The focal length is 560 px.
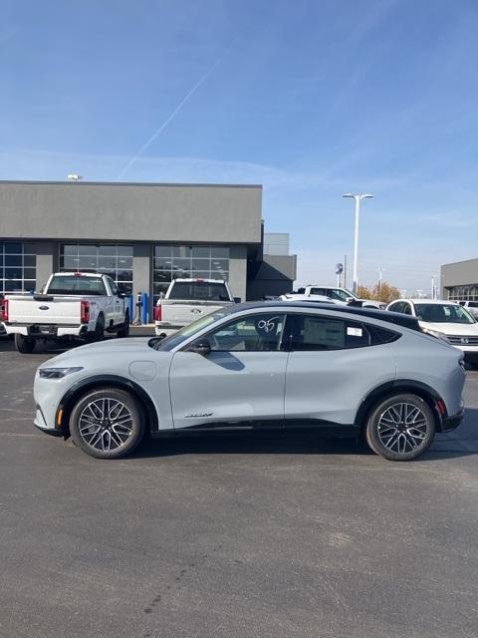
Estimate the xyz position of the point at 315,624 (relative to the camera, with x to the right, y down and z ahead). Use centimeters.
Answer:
(42, 167, 305)

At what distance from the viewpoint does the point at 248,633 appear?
2.95 meters

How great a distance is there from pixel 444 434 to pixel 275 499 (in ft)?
11.1

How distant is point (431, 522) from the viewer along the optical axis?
4.41 m

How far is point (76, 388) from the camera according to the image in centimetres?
559

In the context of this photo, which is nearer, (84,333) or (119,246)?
(84,333)

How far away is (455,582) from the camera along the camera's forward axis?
138 inches

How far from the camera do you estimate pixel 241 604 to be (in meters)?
3.22

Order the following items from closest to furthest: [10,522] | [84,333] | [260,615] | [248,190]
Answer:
1. [260,615]
2. [10,522]
3. [84,333]
4. [248,190]

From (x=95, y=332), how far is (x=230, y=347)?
8459 millimetres

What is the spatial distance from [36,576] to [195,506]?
4.76ft

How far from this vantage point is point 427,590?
3.42 m

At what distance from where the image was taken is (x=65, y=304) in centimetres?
1252

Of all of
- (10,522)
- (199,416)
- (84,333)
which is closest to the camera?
(10,522)

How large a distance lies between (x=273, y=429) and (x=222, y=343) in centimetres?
102

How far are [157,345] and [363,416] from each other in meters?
2.34

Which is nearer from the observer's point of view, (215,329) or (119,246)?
(215,329)

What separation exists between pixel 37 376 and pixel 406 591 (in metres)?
4.09

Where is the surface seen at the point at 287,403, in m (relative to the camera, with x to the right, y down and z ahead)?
(0.49, 0.86, 5.71)

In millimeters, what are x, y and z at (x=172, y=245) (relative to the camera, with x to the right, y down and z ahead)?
(-3136, -3466, 26438)

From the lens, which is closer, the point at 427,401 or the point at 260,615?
the point at 260,615

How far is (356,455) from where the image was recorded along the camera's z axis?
613cm

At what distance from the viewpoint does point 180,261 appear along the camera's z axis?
26672mm
